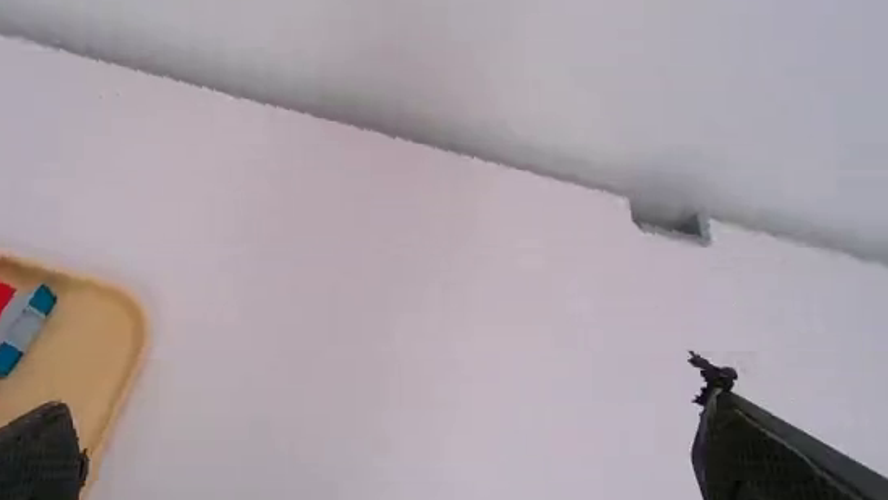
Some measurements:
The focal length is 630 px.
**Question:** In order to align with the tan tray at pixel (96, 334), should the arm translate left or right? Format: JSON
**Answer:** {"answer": "left"}

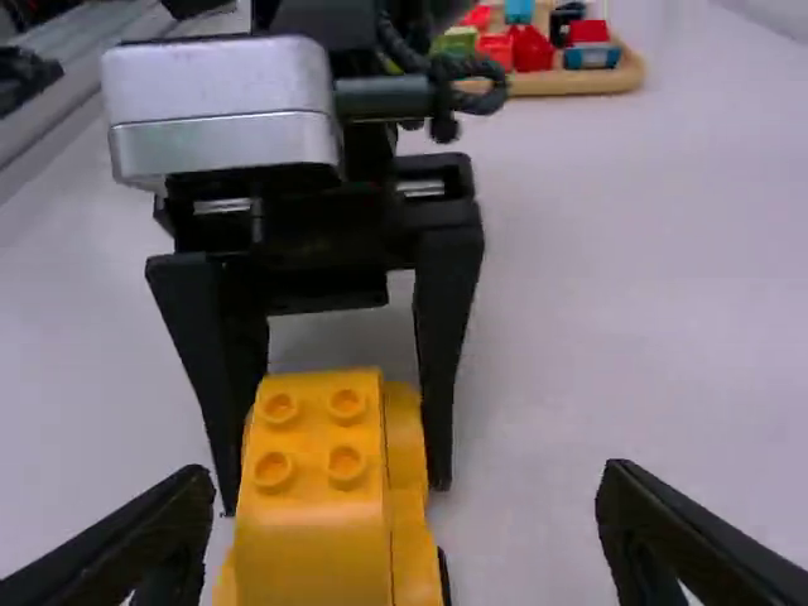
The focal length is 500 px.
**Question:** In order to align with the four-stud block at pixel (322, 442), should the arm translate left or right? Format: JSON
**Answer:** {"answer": "left"}

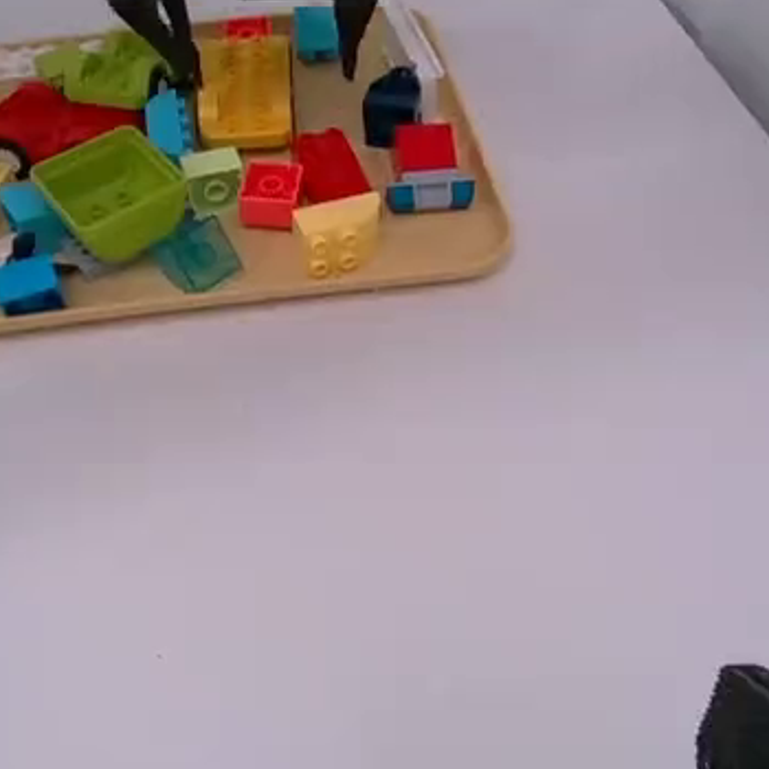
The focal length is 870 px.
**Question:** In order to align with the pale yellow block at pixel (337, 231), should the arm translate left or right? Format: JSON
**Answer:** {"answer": "right"}

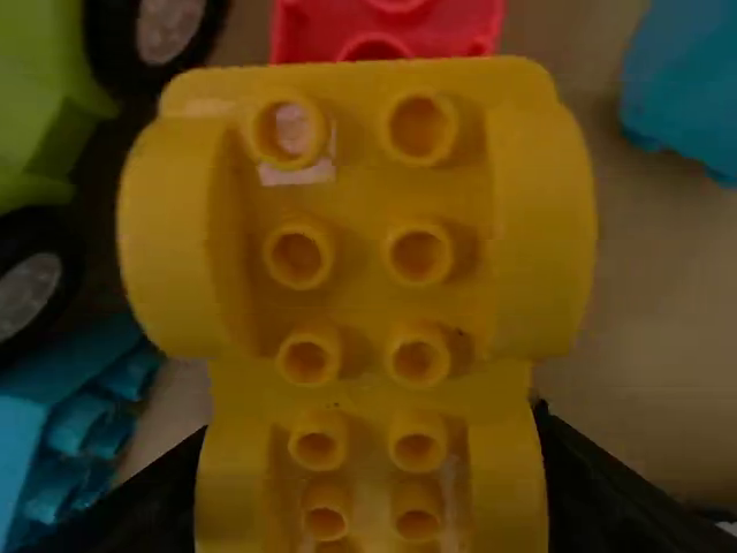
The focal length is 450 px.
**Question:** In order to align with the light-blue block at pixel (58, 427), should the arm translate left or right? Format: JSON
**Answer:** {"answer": "left"}

